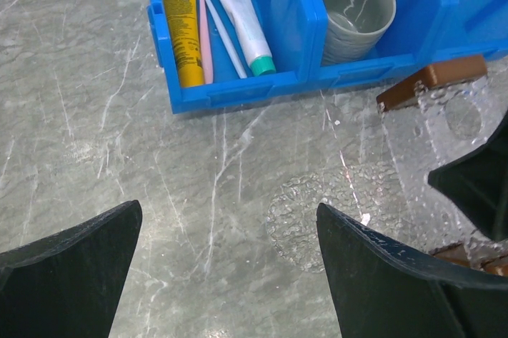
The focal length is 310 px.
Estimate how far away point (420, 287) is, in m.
0.06
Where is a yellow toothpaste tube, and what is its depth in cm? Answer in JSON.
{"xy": [181, 17], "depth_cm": 37.6}
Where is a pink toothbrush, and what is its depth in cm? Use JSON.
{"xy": [203, 28], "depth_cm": 38.8}
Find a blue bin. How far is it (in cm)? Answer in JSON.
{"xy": [441, 30], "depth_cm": 34.1}
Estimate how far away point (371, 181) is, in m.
0.39
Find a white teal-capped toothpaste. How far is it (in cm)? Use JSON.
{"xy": [260, 53], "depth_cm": 36.4}
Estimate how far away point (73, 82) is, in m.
0.36
